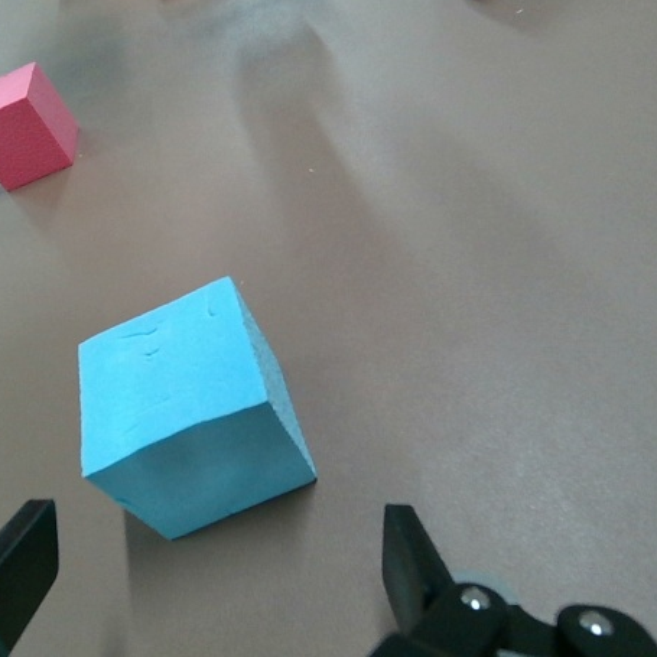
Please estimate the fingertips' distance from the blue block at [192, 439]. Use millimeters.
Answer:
around 26 mm
